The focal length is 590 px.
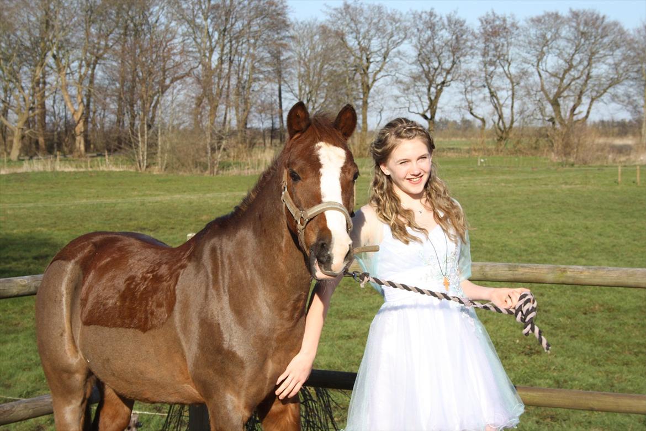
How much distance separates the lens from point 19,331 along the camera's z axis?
7492 mm

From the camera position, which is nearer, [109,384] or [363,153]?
[109,384]

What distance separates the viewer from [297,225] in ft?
7.82

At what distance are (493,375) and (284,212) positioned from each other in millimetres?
1188

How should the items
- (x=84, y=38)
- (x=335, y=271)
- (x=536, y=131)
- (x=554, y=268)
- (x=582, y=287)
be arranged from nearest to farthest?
(x=335, y=271) → (x=554, y=268) → (x=582, y=287) → (x=84, y=38) → (x=536, y=131)

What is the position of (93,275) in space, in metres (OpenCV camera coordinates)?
(-1.20, 0.31, 3.09)

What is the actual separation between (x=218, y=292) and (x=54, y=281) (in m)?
1.06

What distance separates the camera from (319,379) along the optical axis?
11.7 feet

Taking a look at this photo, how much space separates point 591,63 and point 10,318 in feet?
156

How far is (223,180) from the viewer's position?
28281mm

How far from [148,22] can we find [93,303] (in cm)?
3855

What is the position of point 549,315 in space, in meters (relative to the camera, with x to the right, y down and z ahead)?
(3.19, 1.40, 8.32)

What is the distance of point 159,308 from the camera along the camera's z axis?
107 inches

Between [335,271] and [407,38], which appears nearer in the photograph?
[335,271]

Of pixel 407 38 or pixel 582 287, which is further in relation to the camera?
pixel 407 38

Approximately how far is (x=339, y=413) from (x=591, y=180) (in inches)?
1001

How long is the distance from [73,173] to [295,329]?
28349mm

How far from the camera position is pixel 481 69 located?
49.6 metres

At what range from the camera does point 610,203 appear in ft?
64.2

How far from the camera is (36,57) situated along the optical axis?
3622 cm

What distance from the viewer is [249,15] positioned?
38469mm

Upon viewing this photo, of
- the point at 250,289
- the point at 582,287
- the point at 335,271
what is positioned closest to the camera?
the point at 335,271

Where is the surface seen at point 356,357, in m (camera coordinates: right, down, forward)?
(0.37, 1.59, 6.61)
